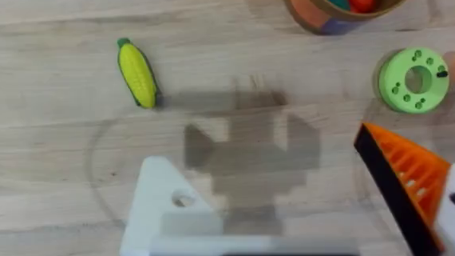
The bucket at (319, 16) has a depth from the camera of 37.2 centimetres.
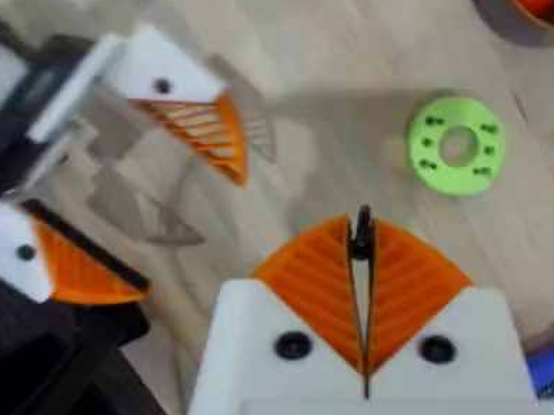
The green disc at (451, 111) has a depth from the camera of 46.4 centimetres.
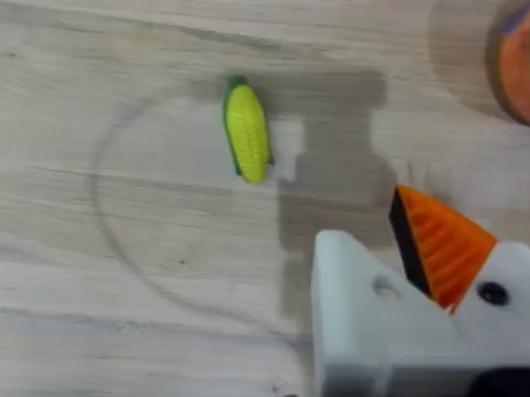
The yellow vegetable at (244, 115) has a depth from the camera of 33.6 centimetres.
